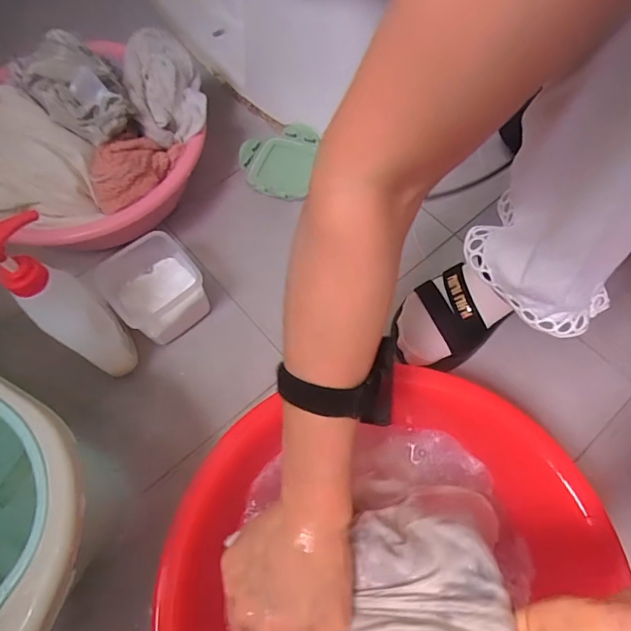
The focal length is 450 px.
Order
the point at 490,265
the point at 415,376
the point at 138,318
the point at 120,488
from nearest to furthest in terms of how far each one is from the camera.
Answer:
the point at 490,265 → the point at 415,376 → the point at 120,488 → the point at 138,318

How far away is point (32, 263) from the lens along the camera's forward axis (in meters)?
0.40

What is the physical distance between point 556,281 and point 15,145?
564 mm

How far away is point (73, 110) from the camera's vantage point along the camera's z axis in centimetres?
51.1

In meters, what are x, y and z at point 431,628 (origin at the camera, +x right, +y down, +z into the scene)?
(0.077, 0.209, 0.301)

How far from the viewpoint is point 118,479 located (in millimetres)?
502

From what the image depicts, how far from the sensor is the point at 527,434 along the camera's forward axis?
430 mm

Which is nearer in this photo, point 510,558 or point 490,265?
point 490,265

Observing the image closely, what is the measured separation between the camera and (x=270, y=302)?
0.59 m

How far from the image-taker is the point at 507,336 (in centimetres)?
58.3

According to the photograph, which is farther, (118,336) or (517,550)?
(118,336)

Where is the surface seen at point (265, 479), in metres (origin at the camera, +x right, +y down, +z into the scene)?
(-0.051, 0.168, 0.462)

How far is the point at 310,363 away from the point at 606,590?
12.81 inches

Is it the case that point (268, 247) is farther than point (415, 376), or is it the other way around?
point (268, 247)

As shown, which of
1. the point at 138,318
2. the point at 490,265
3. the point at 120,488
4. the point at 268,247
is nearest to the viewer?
the point at 490,265

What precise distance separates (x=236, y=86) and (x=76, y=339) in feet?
1.75

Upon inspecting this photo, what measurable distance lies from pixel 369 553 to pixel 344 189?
0.904ft

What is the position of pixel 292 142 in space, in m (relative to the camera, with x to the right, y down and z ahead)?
(-0.037, -0.272, 0.710)

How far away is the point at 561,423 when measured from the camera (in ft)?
1.80

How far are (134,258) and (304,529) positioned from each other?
15.36 inches

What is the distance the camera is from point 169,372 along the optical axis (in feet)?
1.86

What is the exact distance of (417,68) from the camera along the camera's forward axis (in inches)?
7.37

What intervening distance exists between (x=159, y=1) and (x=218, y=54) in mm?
130
